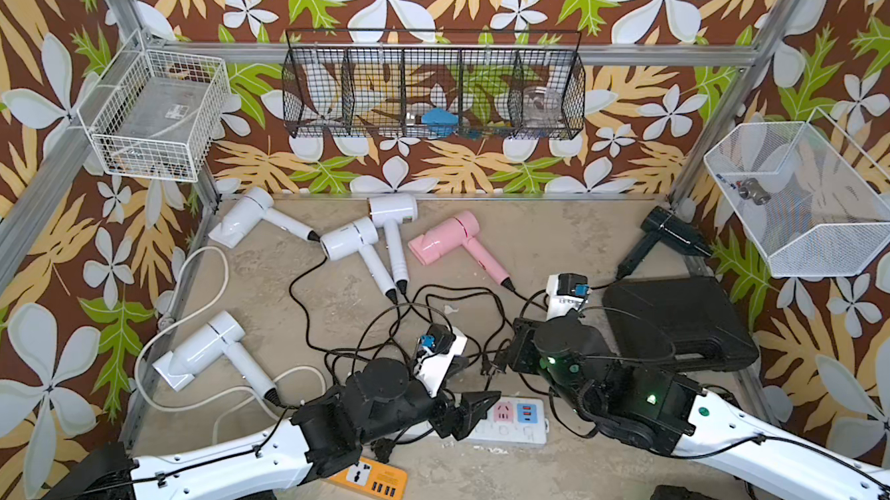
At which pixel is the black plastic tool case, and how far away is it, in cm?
(675, 326), 93.1 cm
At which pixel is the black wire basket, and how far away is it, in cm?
(480, 85), 99.5 cm
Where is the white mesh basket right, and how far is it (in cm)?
(810, 201), 83.2 cm
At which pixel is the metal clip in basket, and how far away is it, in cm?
(750, 188), 87.4 cm
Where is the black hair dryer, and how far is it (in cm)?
(661, 223), 111.0 cm
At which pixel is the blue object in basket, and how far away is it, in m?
(443, 122), 0.960 m
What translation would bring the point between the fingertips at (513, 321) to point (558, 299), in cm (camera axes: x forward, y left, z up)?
-9.2, -4.3, 4.3
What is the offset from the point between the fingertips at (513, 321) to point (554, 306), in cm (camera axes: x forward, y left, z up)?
-9.9, -3.5, 3.5
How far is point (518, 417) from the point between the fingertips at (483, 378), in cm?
18.3
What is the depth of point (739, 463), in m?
0.466
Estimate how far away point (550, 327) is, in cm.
55.5
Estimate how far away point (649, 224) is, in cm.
112.7
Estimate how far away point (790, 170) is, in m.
0.889
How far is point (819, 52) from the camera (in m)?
0.828
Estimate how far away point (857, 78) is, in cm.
74.9
